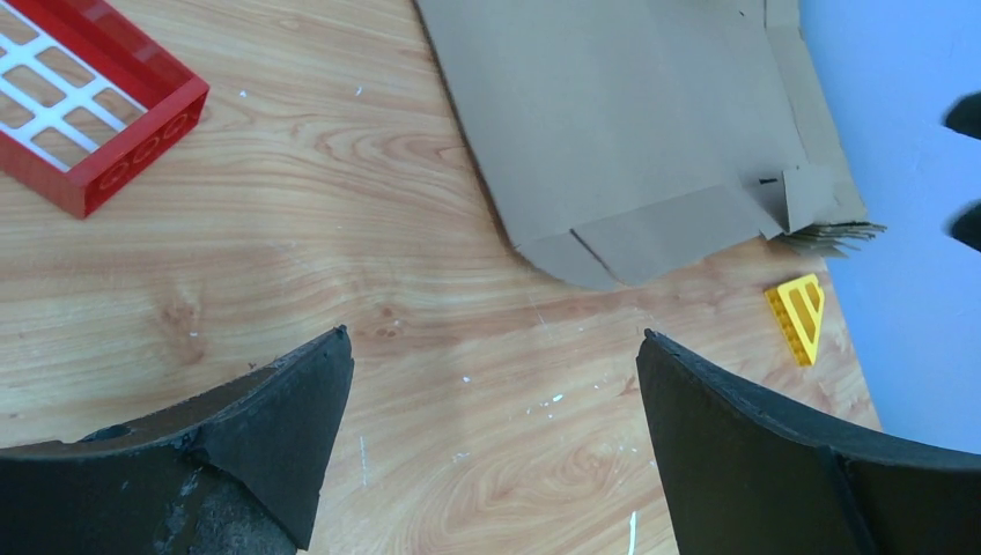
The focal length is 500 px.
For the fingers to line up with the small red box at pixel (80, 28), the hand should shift 7 inches to the left.
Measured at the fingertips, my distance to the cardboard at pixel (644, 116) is 15 inches.
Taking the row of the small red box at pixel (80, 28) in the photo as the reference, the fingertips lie below it.
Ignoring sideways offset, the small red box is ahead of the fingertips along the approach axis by 5 inches.
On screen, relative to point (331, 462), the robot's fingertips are higher.
